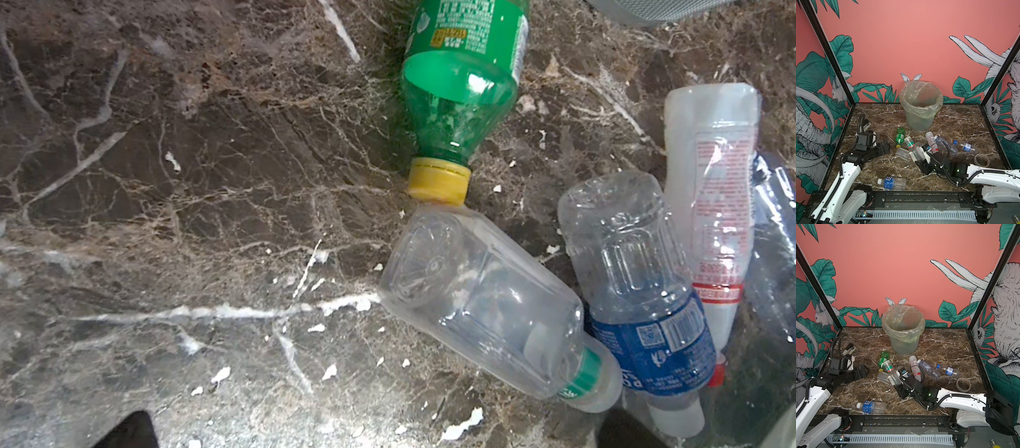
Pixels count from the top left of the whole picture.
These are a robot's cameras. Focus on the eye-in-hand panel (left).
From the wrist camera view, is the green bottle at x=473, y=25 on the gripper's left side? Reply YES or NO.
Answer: NO.
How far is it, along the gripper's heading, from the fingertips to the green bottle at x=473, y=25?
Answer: 6.2 inches.
